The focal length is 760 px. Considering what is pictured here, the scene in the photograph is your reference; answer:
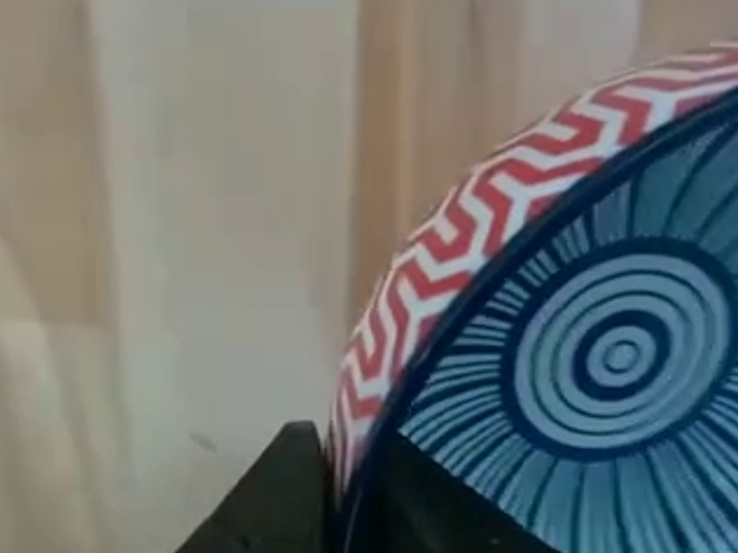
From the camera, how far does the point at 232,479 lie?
0.16 meters

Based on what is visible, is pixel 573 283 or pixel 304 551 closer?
pixel 304 551

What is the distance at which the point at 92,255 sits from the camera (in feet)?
0.45

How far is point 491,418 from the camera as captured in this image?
0.424 ft

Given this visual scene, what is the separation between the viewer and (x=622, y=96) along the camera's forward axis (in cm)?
9.2

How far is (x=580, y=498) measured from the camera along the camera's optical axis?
0.453 ft

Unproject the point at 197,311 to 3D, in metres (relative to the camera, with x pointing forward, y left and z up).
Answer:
(0.143, 0.033, -0.007)

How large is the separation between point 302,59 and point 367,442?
0.07m

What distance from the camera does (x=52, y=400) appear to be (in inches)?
5.76

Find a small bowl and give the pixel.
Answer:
(636,341)

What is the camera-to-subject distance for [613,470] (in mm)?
140

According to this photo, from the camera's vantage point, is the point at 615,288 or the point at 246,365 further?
the point at 246,365

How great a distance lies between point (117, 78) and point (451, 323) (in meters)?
0.08

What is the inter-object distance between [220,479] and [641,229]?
0.310 ft

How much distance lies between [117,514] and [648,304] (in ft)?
0.37

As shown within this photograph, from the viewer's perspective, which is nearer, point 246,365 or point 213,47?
point 213,47

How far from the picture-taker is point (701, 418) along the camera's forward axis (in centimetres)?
14.1

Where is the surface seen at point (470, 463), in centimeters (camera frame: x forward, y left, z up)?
(12.9, -1.7, -3.1)
